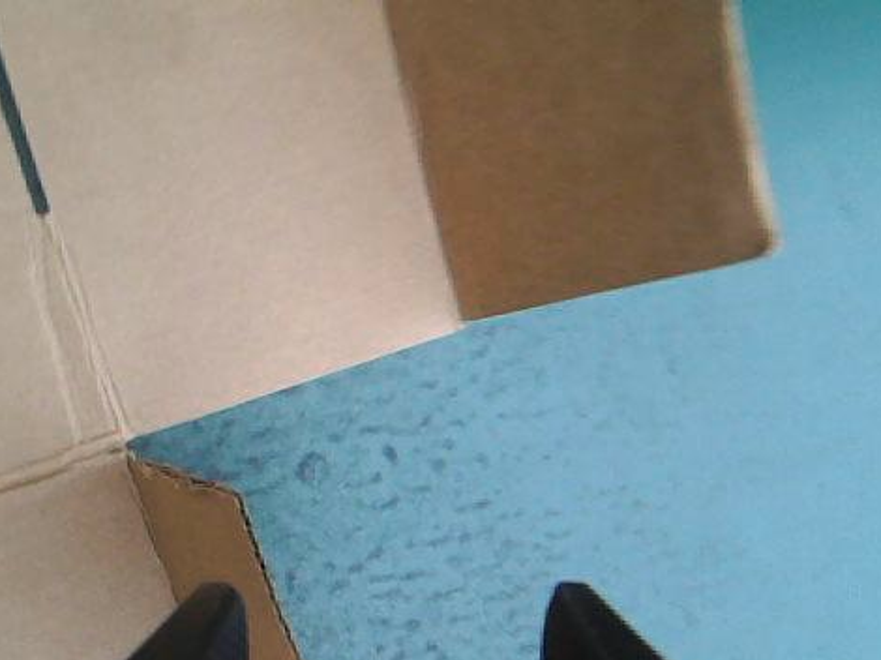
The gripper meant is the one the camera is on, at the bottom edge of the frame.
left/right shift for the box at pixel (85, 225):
76 millimeters left
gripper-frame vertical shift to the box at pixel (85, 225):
33 millimeters up
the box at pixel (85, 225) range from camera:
235 millimeters
